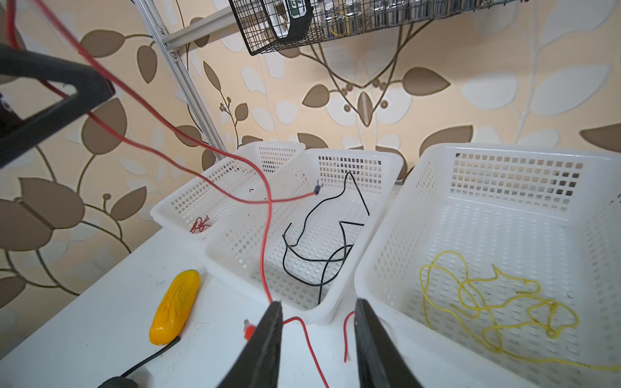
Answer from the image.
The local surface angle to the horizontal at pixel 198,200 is 77 deg.
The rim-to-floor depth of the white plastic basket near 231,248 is 9.9 cm.
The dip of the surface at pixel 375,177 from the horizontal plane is 76 deg.
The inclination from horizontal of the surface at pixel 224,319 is 0 deg.
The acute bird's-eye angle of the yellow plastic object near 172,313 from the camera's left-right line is 88 deg.
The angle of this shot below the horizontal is 34 deg.
